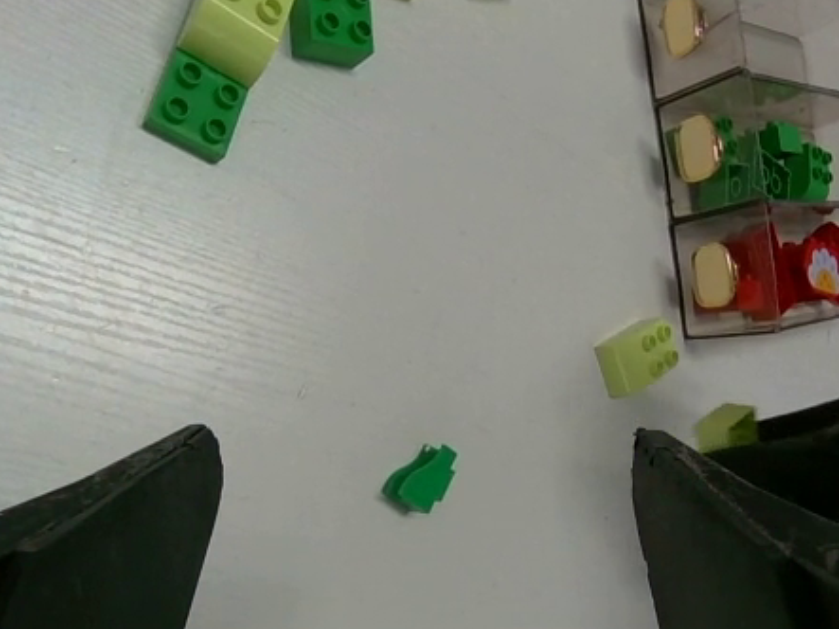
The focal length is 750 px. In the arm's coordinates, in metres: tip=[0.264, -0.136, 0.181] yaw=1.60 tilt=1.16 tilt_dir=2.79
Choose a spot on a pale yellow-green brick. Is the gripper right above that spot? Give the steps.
Pale yellow-green brick: pixel (239, 14)
Going straight down, the gripper lands at: (145, 453)
Gap right in the image ≈ 0.013 m
Gap up in the image ≈ 0.167 m
Image right, in the arm's axes = (cos(yaw), sin(yaw)) = (cos(1.60), sin(1.60)) = (-0.029, 1.000)
Image up, in the arm's axes = (-sin(yaw), cos(yaw)) = (-1.000, -0.029)
Move = gap right × image right + gap up × image up = 0.013 × (-0.029, 1.000) + 0.167 × (-1.000, -0.029) = (-0.167, 0.008) m
New position = tip + move = (0.264, -0.136) + (-0.167, 0.008) = (0.097, -0.128) m
Length of the move = √((-0.167)² + 0.008²) = 0.167 m
Lined up (within 0.02 m)? 0.167 ≥ 0.02, so no
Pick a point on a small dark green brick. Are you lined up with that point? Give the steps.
Small dark green brick: pixel (192, 116)
Going straight down, the gripper lands at: (145, 453)
Gap right in the image ≈ 0.006 m
Gap up in the image ≈ 0.131 m
Image right, in the arm's axes = (cos(yaw), sin(yaw)) = (cos(1.60), sin(1.60)) = (-0.029, 1.000)
Image up, in the arm's axes = (-sin(yaw), cos(yaw)) = (-1.000, -0.029)
Move = gap right × image right + gap up × image up = 0.006 × (-0.029, 1.000) + 0.131 × (-1.000, -0.029) = (-0.131, 0.002) m
New position = tip + move = (0.264, -0.136) + (-0.131, 0.002) = (0.133, -0.134) m
Length of the move = √((-0.131)² + 0.002²) = 0.131 m
Lined up (within 0.02 m)? 0.131 ≥ 0.02, so no
